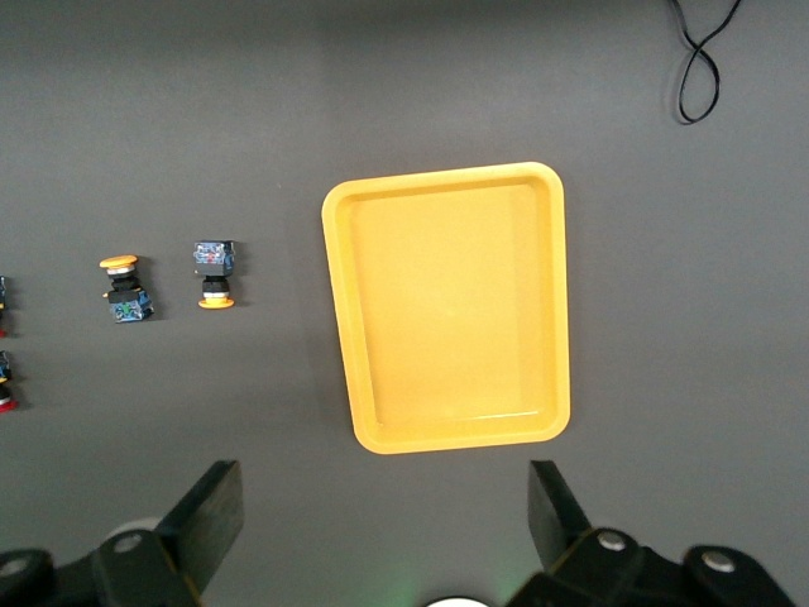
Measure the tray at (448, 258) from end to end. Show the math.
Physical span ≈ 33.3 cm
Opposite edges: (439, 172), (466, 447)
Apparent span = √((466 - 439)² + (447 - 172)²) = 276 px
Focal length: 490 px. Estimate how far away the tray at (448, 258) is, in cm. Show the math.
Depth = focal length × physical span / apparent span = 490 × 33.3 / 276 = 59.1 cm
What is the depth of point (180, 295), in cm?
60.4
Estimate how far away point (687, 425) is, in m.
0.62
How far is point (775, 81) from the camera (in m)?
0.52
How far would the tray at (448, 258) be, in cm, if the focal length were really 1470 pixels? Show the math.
Depth = focal length × physical span / apparent span = 1470 × 33.3 / 276 = 177.4 cm
